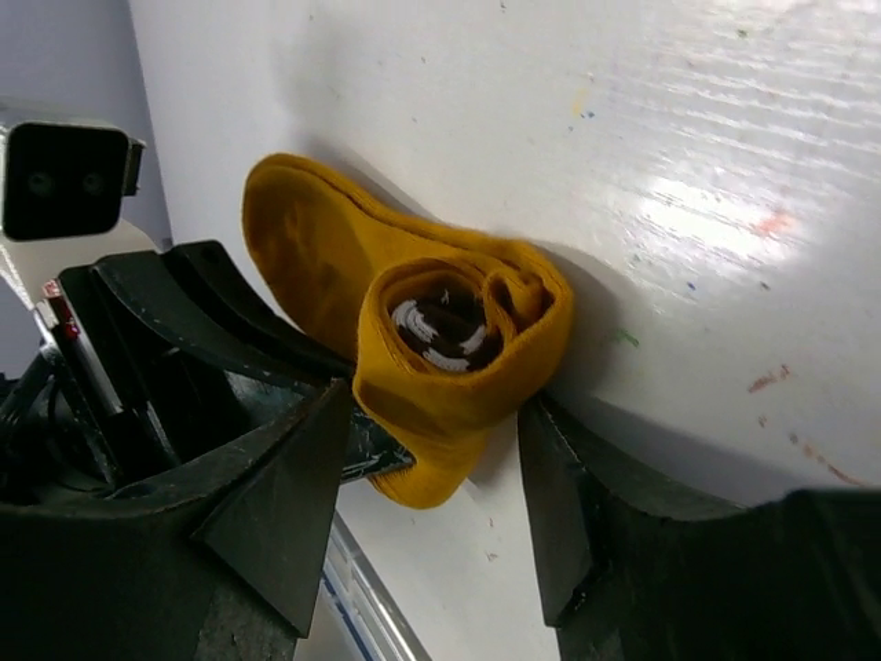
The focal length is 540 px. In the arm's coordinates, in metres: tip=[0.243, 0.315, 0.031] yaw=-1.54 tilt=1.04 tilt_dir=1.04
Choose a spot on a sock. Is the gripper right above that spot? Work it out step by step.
Sock: at (450, 317)
Where the gripper would land: (432, 394)
Offset right in the picture ≈ 0.007 m
Offset up in the picture ≈ 0.025 m
Picture right, in the arm's axes = (cos(yaw), sin(yaw)) = (cos(-1.54), sin(-1.54)) = (0.031, -1.000)
Picture up, in the arm's axes = (-sin(yaw), cos(yaw)) = (1.000, 0.031)
Move = offset right × picture right + offset up × picture up = 0.007 × (0.031, -1.000) + 0.025 × (1.000, 0.031) = (0.025, -0.006) m
Goal = tip + move = (0.243, 0.315) + (0.025, -0.006) = (0.268, 0.309) m
Distance to move = √(0.025² + (-0.006)²) = 0.026 m
Lined up (within 0.02 m)? 0.026 ≥ 0.02, so no
